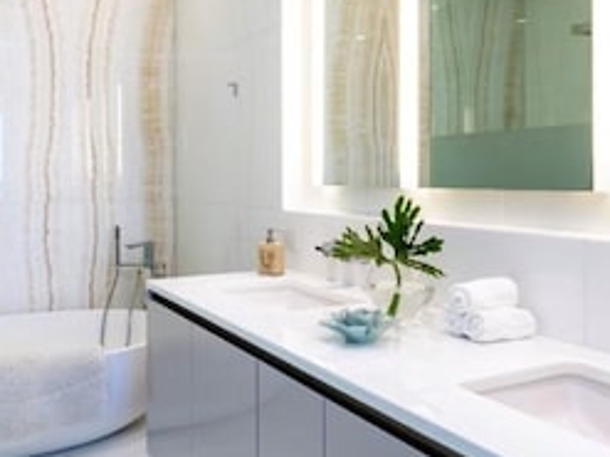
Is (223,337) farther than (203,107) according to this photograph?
No

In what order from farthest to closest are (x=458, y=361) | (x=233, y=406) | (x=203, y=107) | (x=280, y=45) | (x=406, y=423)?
(x=203, y=107) → (x=280, y=45) → (x=233, y=406) → (x=458, y=361) → (x=406, y=423)

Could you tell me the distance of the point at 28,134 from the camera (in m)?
3.31

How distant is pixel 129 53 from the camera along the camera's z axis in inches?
140

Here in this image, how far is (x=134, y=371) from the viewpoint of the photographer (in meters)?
2.77

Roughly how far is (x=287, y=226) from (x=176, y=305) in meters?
0.67

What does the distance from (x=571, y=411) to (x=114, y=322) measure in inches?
102

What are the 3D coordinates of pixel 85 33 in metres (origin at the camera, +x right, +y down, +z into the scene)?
(-1.24, -1.10, 3.41)

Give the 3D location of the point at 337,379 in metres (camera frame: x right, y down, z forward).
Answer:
(0.06, 0.29, 1.30)

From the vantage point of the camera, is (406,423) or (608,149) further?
(608,149)

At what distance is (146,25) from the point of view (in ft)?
11.8

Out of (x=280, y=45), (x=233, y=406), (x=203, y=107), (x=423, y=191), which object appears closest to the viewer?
(x=233, y=406)

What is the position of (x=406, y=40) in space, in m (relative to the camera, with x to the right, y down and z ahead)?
(0.33, -0.63, 2.13)

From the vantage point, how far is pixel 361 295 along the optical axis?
219cm

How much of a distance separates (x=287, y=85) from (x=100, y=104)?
1.42 metres

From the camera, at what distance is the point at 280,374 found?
5.02 feet

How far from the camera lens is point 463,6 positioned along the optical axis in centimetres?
192

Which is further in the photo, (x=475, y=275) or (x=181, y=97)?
(x=181, y=97)

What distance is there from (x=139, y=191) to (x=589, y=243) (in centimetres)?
268

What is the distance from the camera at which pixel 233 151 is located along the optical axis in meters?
3.04

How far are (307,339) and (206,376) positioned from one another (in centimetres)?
50

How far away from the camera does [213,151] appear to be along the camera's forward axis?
3.24 meters

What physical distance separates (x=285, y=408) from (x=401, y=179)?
96 centimetres
